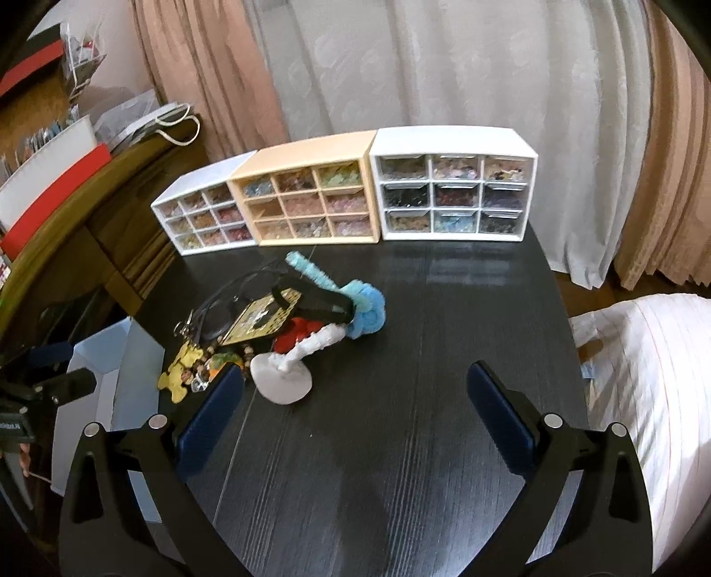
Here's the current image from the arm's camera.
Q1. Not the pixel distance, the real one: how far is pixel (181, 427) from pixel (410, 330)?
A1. 211 mm

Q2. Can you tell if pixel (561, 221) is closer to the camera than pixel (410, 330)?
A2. No

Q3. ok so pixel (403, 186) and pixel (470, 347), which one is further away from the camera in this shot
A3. Pixel (403, 186)

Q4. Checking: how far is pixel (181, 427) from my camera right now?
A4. 61 mm

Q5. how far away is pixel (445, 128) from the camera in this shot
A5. 285 mm

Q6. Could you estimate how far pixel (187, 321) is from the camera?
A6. 306 mm

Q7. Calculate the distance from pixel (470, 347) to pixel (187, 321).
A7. 331 mm

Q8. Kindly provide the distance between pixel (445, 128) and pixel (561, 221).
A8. 752 mm

